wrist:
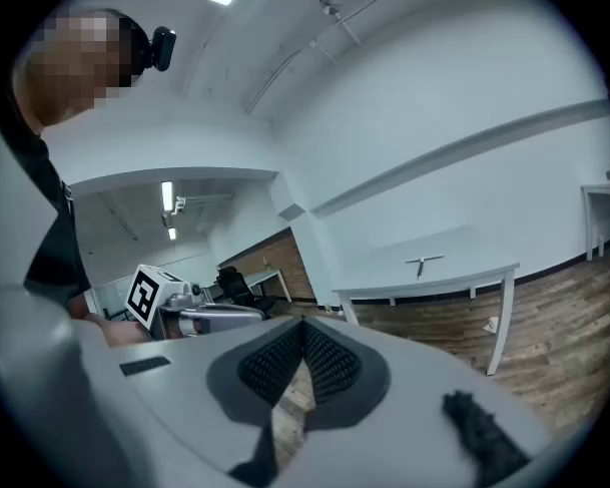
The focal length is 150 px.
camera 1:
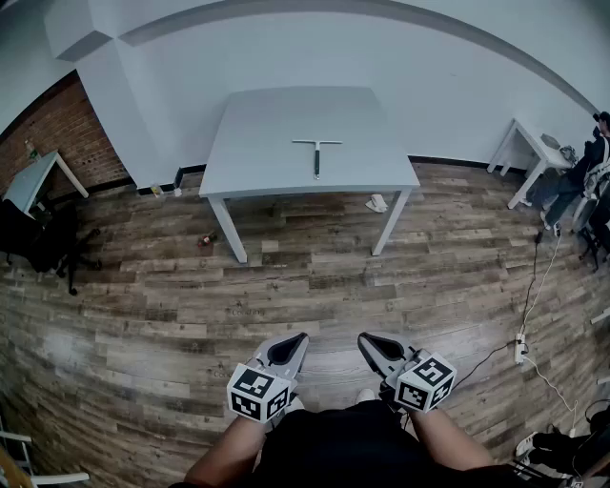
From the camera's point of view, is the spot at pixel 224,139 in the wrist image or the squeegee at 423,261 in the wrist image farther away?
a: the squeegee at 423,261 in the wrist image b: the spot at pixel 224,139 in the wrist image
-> b
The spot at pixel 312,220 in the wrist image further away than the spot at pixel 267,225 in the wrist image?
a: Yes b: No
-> b
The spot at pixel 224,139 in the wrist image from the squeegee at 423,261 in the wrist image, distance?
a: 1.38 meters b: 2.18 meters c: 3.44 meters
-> b
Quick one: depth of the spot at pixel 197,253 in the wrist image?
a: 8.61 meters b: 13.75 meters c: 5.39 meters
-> c
